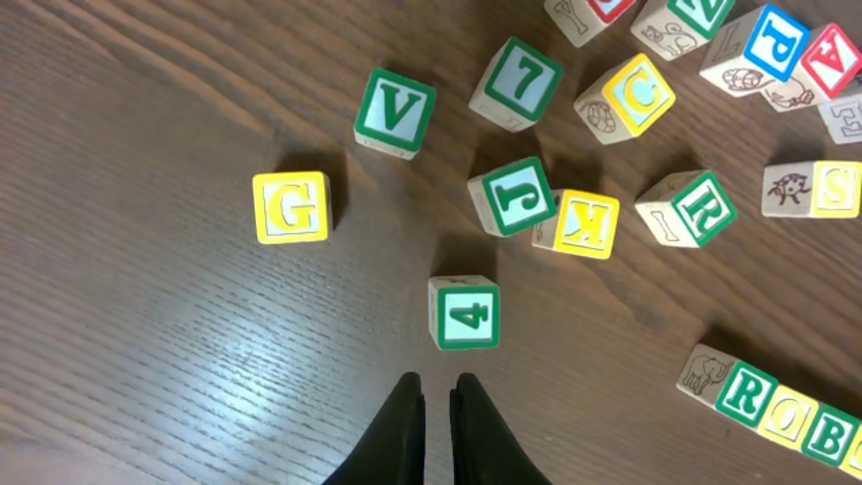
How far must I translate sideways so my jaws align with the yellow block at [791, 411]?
right 0.198 metres
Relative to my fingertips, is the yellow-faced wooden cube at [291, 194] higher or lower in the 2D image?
higher
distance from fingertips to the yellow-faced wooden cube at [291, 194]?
0.124 metres
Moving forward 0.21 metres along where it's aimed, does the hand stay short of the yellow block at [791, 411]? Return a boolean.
false
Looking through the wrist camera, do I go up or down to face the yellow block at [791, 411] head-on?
down
